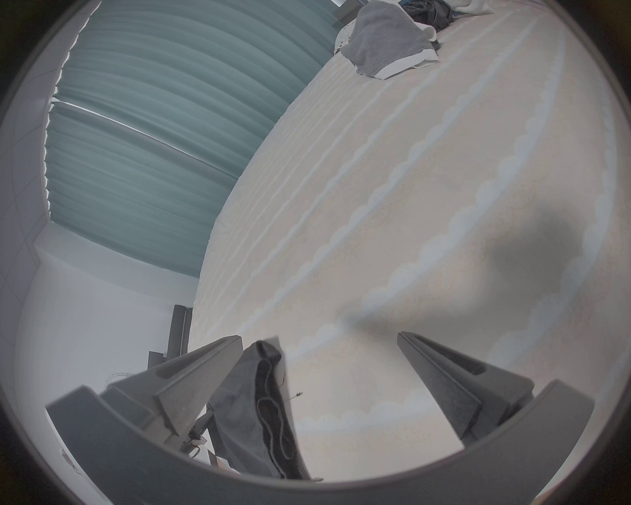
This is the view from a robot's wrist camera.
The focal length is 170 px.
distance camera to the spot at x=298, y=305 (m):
0.186
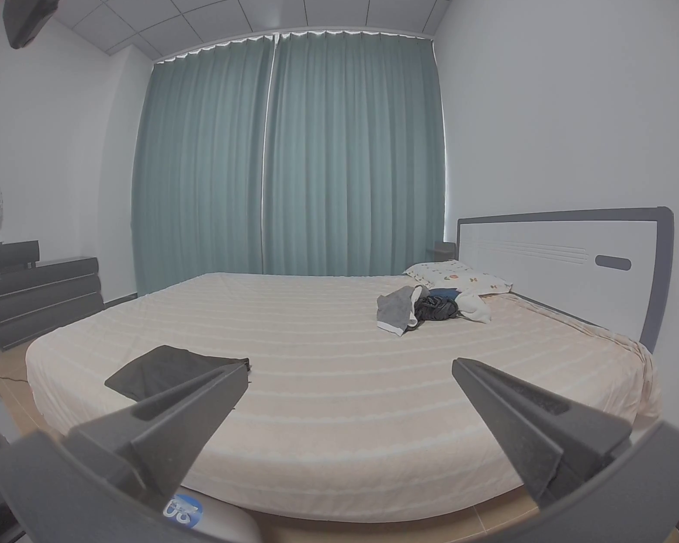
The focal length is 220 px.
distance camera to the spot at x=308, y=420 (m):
0.380
